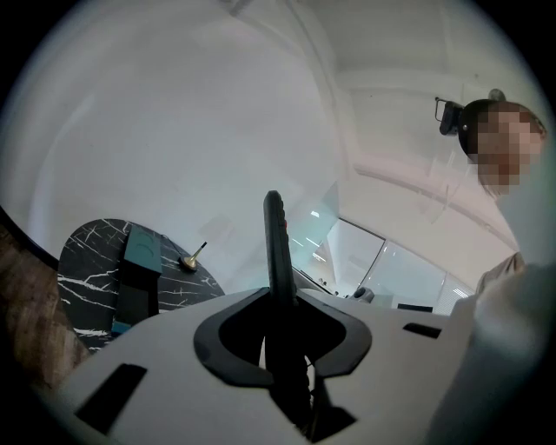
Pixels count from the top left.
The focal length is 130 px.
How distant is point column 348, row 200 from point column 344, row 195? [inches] 5.0 inches or so.
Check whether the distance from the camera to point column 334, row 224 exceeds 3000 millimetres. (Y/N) N
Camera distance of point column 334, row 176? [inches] I'd say 64.6 inches.
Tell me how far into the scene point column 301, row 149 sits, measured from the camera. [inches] Around 43.3 inches.
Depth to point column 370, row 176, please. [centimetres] It's 219.0 centimetres away.
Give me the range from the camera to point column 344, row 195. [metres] It's 2.290 metres away.
